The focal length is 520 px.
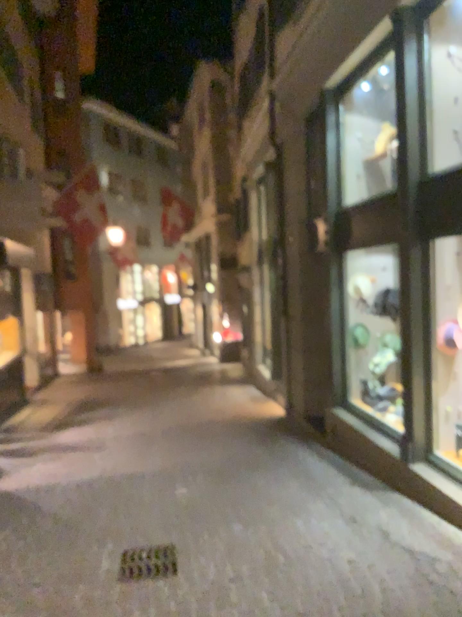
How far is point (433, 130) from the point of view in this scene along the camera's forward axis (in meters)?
4.41

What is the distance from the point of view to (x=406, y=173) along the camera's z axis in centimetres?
439

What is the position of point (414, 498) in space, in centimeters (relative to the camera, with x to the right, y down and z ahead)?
(151, 162, 430)

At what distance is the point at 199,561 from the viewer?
11.3ft

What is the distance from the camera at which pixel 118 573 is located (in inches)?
132

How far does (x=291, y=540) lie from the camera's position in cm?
368

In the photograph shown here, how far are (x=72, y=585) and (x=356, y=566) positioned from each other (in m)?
1.76

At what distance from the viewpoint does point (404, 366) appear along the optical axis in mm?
4594

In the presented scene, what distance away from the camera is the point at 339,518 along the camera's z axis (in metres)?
4.01

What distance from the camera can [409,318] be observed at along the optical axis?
14.7 ft

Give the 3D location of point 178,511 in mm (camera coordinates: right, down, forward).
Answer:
(-432, 1739, 4355)

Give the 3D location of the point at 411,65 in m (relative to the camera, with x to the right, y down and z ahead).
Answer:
(1.52, -1.98, 4.39)

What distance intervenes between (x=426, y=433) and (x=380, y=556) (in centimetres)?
145

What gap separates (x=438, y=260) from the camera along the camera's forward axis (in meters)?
4.33
